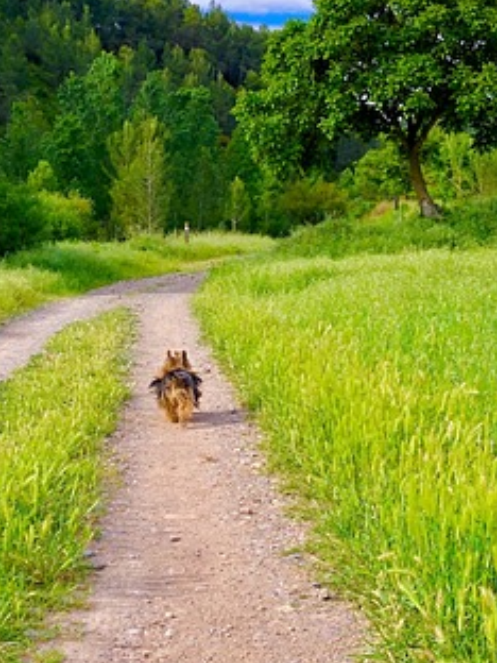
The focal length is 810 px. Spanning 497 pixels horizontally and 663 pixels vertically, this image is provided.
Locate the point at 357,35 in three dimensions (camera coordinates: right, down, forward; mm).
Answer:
(3547, -9803, 28376)

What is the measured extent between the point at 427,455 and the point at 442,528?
3.00 ft

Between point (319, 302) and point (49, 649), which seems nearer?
point (49, 649)

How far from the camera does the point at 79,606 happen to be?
3.63 meters

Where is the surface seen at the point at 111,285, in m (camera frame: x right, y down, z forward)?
(-4.54, -1.49, 26.68)

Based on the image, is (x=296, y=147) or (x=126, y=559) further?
(x=296, y=147)

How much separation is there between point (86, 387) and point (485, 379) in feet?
12.3

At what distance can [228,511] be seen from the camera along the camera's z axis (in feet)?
16.7

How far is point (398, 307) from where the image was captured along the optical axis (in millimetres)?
11360

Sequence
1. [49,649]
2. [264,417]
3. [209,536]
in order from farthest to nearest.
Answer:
1. [264,417]
2. [209,536]
3. [49,649]

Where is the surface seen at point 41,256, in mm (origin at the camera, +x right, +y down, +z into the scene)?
(-7083, -2565, 27445)

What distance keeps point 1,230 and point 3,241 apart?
1.44 feet

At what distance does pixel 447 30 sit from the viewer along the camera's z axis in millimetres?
27242

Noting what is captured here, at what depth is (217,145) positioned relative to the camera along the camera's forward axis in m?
77.0

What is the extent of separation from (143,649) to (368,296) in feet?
32.8

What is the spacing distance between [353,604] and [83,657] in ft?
4.25

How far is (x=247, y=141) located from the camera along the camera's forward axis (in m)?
31.2

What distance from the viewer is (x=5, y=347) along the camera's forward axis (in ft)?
39.2

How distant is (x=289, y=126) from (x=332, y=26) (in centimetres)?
347

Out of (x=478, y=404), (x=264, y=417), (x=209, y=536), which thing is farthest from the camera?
(x=264, y=417)

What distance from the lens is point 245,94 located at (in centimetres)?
3091

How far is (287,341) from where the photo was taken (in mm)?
9226

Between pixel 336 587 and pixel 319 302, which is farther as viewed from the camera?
pixel 319 302
